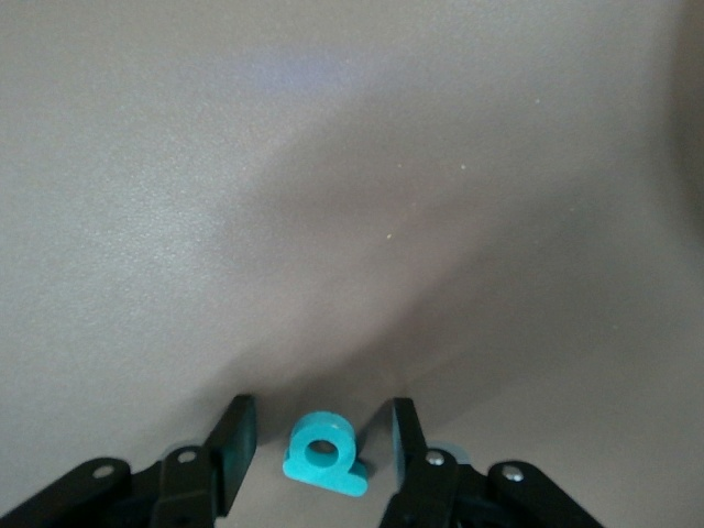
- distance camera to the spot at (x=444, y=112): 143 mm.
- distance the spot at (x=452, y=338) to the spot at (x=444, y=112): 79 mm.
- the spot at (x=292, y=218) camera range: 146 mm.
